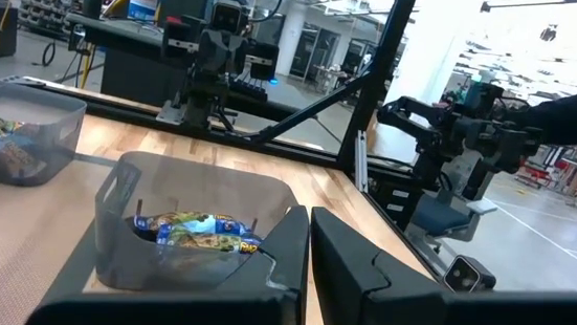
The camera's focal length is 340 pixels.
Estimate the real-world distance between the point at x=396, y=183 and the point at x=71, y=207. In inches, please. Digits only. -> 28.2
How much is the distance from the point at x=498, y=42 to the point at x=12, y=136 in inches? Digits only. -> 214.4
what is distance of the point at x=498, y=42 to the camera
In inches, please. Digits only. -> 179.4
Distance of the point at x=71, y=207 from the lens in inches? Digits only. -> 15.8
